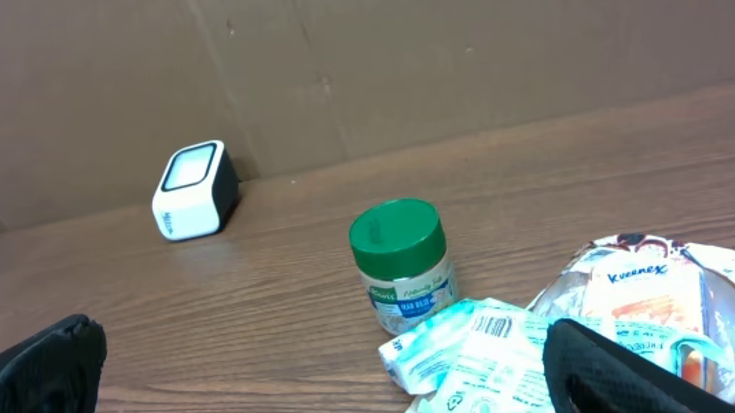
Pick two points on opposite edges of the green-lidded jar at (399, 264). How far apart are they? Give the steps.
Actual size ≈ 5.9 cm
Edge pixels: (363, 278), (446, 248)
Size in pixels = √((446 − 363)² + (278 − 248)²) = 88 px
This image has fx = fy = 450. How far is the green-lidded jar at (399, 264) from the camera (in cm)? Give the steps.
Depth = focal length × actual size ÷ size in pixels = 450 × 5.9 ÷ 88 = 30.2 cm
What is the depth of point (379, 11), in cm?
54.1
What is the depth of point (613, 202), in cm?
38.0
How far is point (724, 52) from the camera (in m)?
0.479
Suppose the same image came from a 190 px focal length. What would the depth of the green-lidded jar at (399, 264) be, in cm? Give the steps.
Depth = focal length × actual size ÷ size in pixels = 190 × 5.9 ÷ 88 = 12.7 cm
